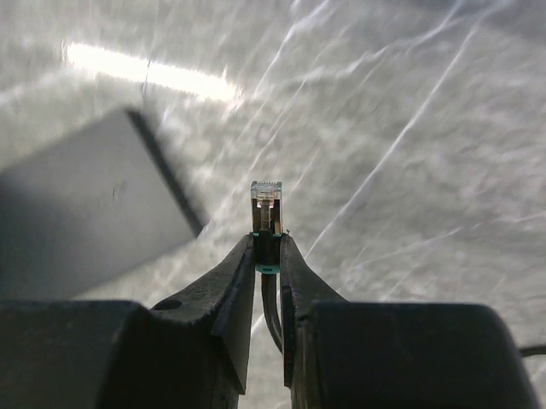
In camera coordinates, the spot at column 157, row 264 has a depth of two hundred sixty millimetres.
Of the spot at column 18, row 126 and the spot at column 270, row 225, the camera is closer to the spot at column 270, row 225.
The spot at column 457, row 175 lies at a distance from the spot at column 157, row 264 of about two hundred thirty-nine millimetres.
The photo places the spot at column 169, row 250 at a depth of two hundred thirty-three millimetres.
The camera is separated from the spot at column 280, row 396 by two hundred eighty-six millimetres.
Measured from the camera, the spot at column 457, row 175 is two hundred fifty-one millimetres away.
